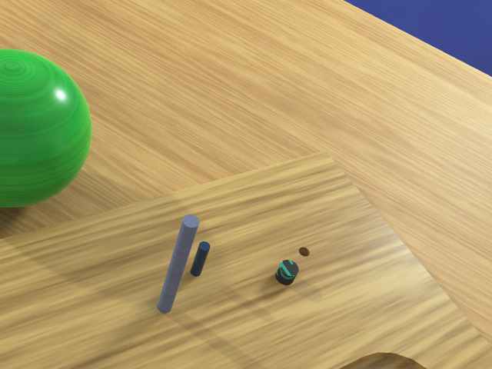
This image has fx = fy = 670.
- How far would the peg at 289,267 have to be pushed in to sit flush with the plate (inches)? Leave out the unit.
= 0.3
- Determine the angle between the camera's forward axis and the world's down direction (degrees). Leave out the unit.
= 46
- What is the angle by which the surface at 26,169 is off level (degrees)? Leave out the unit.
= 77
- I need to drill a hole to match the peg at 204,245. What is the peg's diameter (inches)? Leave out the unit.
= 0.2
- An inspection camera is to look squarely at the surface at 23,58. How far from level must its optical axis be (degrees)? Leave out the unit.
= 76
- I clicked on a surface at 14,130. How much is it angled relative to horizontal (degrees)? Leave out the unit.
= 50
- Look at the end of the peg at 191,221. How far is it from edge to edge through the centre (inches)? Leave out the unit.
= 0.2
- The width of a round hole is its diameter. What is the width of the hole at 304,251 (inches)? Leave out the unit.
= 0.2
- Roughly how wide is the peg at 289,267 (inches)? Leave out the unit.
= 0.3
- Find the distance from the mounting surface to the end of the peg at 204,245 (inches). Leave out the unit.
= 0.7
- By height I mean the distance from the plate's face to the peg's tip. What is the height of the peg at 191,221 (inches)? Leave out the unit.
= 2.1
